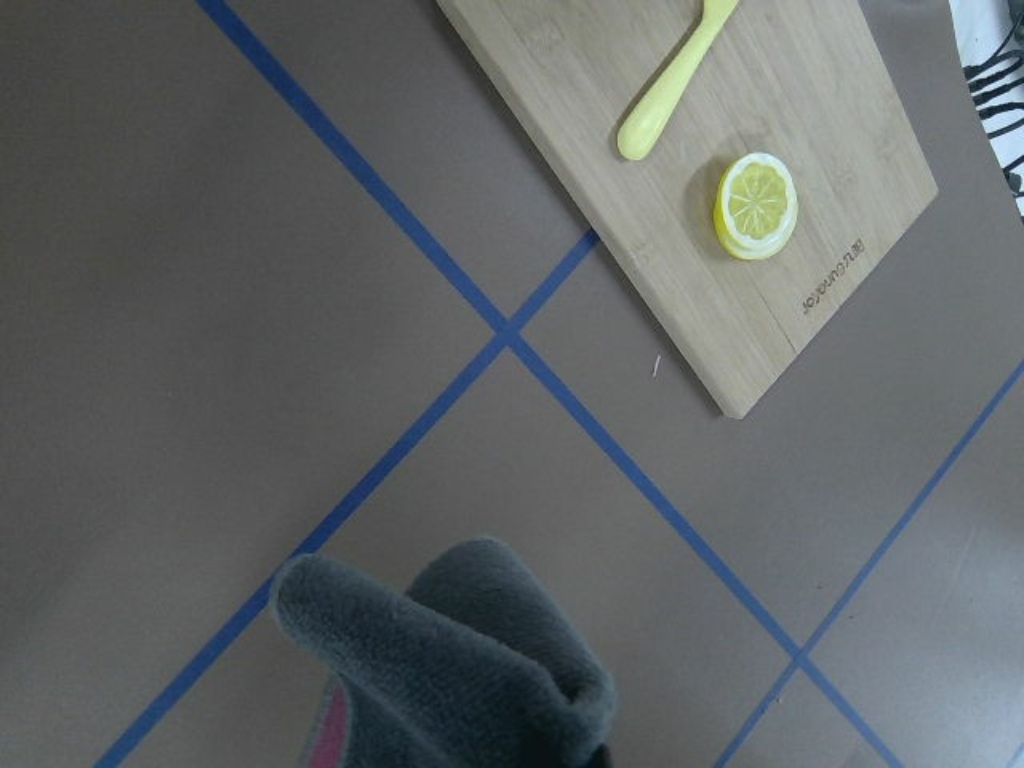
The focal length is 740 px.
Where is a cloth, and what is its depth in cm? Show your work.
Position in the image: (448, 656)
Opposite edges: (316, 652), (592, 652)
Apparent size = 592 − 316 = 276 px
Real size ≈ 5.8 cm
Depth = focal length × real size / apparent size = 740 × 5.8 / 276 = 15.6 cm
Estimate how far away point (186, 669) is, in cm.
39.5
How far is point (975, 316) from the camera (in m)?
0.629
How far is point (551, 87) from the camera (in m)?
0.407
